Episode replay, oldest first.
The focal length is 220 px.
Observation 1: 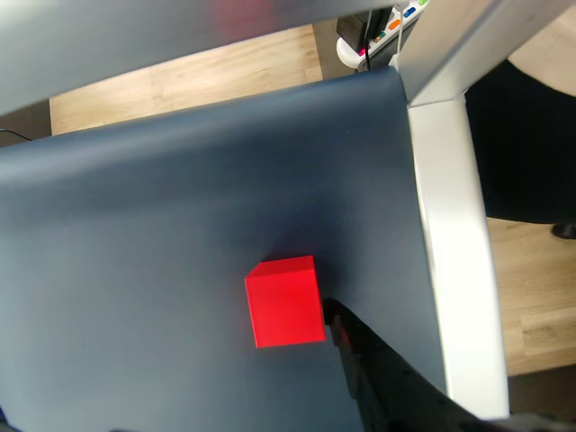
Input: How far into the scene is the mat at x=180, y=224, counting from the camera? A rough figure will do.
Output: Approximately 129 mm
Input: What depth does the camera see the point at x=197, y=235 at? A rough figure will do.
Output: Approximately 129 mm
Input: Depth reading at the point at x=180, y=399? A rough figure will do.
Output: Approximately 139 mm
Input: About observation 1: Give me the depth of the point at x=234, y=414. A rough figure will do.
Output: Approximately 138 mm
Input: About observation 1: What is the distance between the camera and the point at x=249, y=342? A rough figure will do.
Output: Approximately 133 mm
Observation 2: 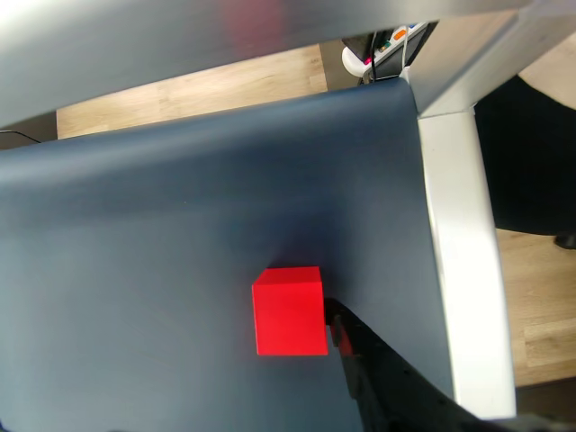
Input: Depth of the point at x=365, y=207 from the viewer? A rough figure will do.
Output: Approximately 123 mm
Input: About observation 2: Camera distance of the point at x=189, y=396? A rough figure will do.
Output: Approximately 137 mm
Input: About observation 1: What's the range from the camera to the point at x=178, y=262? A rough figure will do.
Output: Approximately 131 mm
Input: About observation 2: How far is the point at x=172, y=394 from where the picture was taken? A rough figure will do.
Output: Approximately 137 mm
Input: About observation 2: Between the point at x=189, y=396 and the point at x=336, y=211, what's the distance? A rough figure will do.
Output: Approximately 144 mm
